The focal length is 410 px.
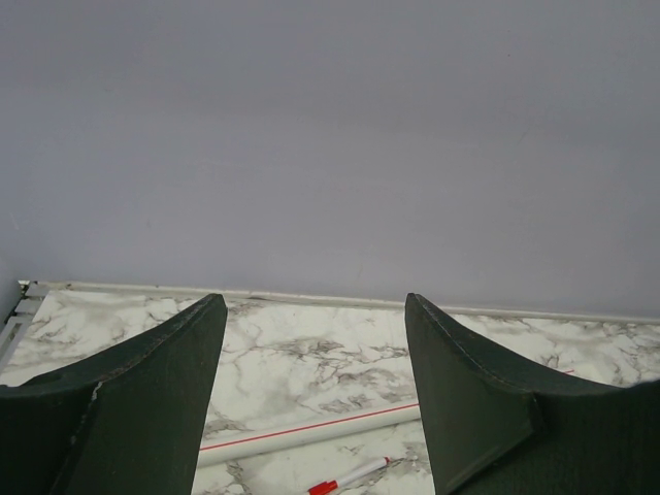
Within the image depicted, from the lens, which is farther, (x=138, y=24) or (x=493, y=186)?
(x=493, y=186)

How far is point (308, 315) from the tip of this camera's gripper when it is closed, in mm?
489

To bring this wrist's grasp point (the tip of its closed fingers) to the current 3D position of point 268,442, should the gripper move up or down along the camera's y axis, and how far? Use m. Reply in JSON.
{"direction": "down", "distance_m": 0.205}

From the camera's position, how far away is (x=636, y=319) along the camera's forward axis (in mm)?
735

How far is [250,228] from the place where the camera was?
55.0 cm

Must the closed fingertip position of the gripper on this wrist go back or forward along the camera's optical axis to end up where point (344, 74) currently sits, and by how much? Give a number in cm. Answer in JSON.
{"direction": "forward", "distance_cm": 25.4}

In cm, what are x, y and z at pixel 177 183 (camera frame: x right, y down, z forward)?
(-19.0, -8.5, 49.3)

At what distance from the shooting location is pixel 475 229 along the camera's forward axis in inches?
22.24

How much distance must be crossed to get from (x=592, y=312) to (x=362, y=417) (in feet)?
1.588

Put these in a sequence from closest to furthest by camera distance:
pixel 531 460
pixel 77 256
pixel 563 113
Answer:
1. pixel 531 460
2. pixel 563 113
3. pixel 77 256

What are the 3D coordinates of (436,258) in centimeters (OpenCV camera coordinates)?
(15.5, 0.8, 60.6)

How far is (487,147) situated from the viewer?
1.542ft

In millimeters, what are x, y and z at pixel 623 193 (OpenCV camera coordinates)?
(383, -78, 529)

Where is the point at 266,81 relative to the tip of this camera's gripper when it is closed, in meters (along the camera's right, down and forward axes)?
(-0.061, -0.191, 0.257)

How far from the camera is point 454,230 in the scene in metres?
0.565

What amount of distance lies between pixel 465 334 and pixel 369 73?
1.186 feet

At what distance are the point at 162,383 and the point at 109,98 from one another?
41.7 centimetres

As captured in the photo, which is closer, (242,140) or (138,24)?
(138,24)

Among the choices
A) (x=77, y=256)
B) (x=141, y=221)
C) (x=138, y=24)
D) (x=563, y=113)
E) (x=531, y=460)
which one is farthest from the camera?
(x=77, y=256)

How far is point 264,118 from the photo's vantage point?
43.4 cm

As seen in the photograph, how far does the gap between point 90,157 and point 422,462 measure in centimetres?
54.0

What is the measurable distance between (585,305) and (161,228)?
709mm

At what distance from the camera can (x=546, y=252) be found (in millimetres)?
604

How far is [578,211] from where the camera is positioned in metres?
0.548

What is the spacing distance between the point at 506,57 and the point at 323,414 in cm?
46.1

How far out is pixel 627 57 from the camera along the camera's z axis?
0.400 m

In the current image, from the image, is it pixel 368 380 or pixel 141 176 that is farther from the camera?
pixel 368 380
